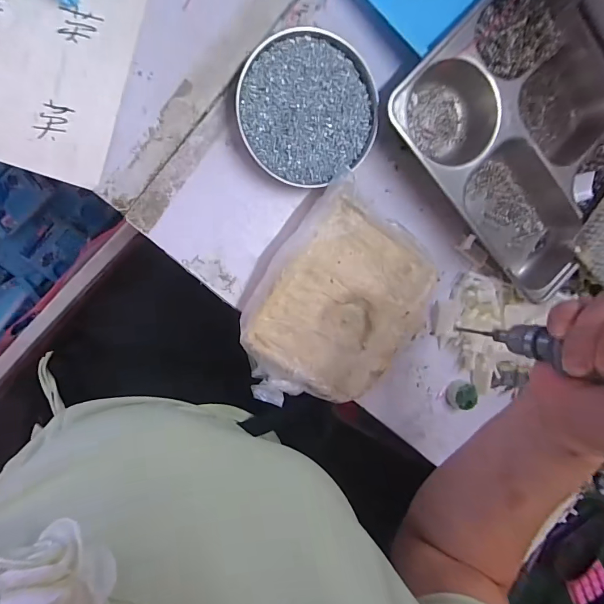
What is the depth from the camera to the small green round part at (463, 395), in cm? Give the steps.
Opposite edges: (443, 395), (478, 395)
True size parallel to the image plane: about 4.1 cm
Apparent size = 478 - 443 = 35 px
Focal length: about 390 px
Distance = focal length * true size / apparent size = 390 * 4.1 / 35 = 45.7 cm
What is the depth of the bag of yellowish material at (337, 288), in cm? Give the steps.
Opposite edges: (397, 223), (258, 399)
True size parallel to the image plane: about 22.7 cm
Apparent size = sqrt((397 - 258)^2 + (399 - 223)^2) = 224 px
Distance = focal length * true size / apparent size = 390 * 22.7 / 224 = 39.5 cm
